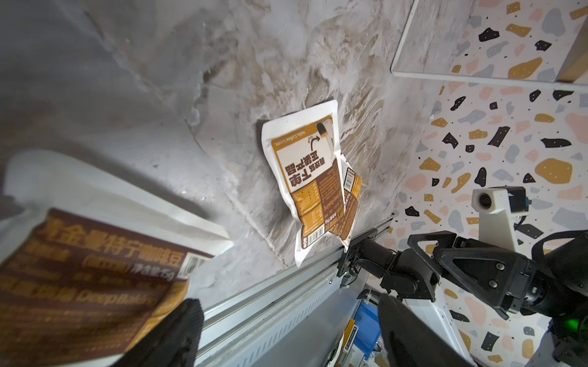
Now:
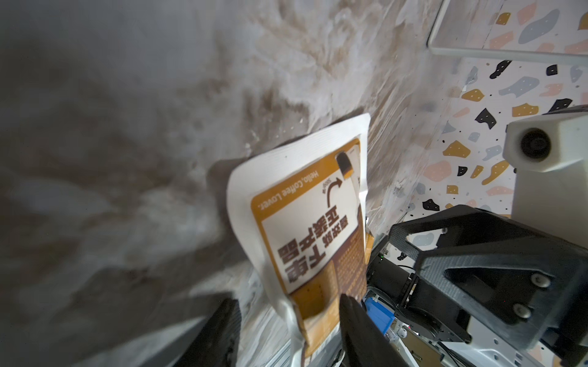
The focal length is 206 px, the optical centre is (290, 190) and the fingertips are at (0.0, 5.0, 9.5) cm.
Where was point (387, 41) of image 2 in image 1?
[366, 61]
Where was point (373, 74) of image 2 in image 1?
[358, 77]
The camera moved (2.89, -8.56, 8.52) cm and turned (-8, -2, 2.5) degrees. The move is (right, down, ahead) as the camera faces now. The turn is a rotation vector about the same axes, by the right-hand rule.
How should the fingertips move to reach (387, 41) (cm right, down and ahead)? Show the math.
Match in image 1: (366, 61)
Lens distortion: small, but non-square pixels can throw off triangulation
Depth by eye ≈ 11.1 cm
Right of the camera ≈ 5.3 cm
Down from the camera ≈ -7.6 cm
Offset = (right, down, depth) - fingertips = (5.3, -7.6, 11.1) - (0.0, 5.0, 9.5) = (5.3, -12.6, 1.6) cm
Is that point where the fingertips would close? no
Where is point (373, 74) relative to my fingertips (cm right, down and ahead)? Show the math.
Match in image 1: (358, 77)
Lens distortion: small, but non-square pixels can throw off triangulation
Depth by eye ≈ 11.5 cm
Right of the camera ≈ 4.7 cm
Down from the camera ≈ -6.1 cm
Offset = (right, down, depth) - fingertips = (4.7, -6.1, 11.5) - (0.0, 5.0, 9.5) = (4.7, -11.1, 2.0) cm
Is that point where the fingertips would close? no
